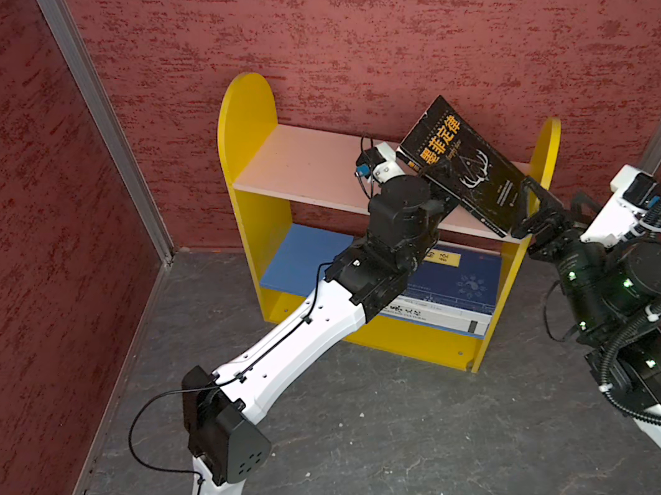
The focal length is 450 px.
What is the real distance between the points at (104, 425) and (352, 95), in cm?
87.8
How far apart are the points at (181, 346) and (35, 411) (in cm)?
31.7
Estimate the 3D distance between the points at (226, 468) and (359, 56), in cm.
76.6
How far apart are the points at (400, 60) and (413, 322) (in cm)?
51.6
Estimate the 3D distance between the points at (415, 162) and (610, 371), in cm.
38.6
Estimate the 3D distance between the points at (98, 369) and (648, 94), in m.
1.304
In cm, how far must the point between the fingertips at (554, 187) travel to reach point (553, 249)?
10.4
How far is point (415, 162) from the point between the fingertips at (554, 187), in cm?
19.7
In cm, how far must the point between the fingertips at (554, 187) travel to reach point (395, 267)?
24.1
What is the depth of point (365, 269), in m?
0.549
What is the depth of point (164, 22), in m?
0.836
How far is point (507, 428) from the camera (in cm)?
92.9
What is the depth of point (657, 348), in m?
0.472
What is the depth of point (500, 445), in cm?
90.0
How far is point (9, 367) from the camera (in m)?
0.716
